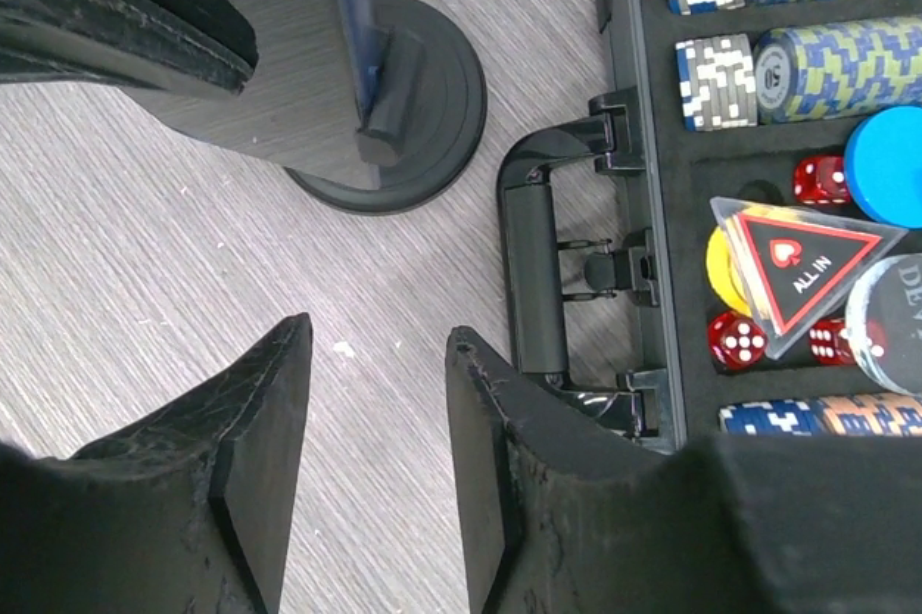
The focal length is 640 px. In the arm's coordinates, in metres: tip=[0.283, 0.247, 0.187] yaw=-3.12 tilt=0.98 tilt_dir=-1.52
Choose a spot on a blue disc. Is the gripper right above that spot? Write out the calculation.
Blue disc: at (906, 139)
Going straight down, the gripper lands at: (395, 327)
Offset right in the image ≈ 0.209 m
Offset up in the image ≈ 0.079 m
Image right, in the arm's axes = (cos(yaw), sin(yaw)) = (cos(-3.12), sin(-3.12)) = (-1.000, -0.022)
Image up, in the arm's axes = (-sin(yaw), cos(yaw)) = (0.022, -1.000)
Move = offset right · image right + offset up · image up = 0.209 · (-1.000, -0.022) + 0.079 · (0.022, -1.000) = (-0.207, -0.084) m
Goal = tip + move = (0.283, 0.247) + (-0.207, -0.084) = (0.076, 0.163) m
Distance to move = √((-0.207)² + (-0.084)²) = 0.223 m
Lined up (within 0.02 m)? 0.223 ≥ 0.02, so no
